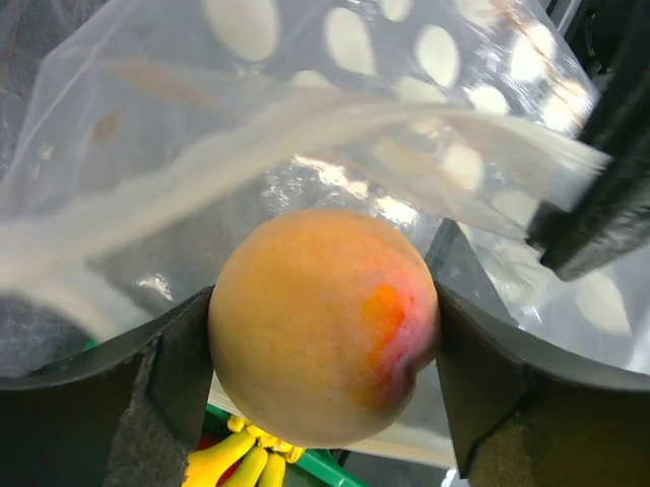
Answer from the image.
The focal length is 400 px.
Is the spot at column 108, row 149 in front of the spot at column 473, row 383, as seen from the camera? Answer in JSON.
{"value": false}
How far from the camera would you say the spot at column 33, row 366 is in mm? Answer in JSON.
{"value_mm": 266}
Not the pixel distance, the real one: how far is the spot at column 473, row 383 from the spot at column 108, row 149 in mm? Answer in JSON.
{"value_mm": 255}
